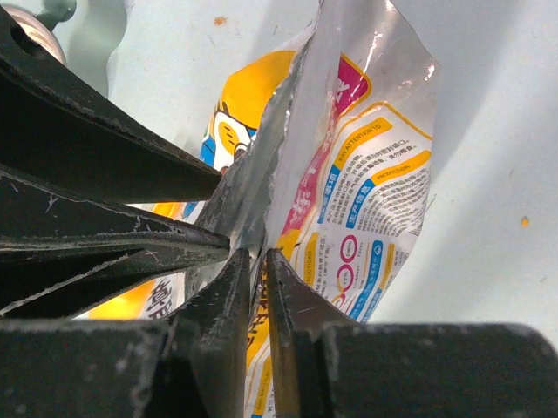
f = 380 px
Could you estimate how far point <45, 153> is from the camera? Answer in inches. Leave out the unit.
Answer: 4.4
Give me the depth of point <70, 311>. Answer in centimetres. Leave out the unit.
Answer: 11.7
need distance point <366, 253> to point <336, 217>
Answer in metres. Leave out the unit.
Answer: 0.050
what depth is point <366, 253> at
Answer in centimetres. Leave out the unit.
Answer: 25.2
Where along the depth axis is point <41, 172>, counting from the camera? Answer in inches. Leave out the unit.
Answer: 4.7
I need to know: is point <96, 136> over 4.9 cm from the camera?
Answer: yes
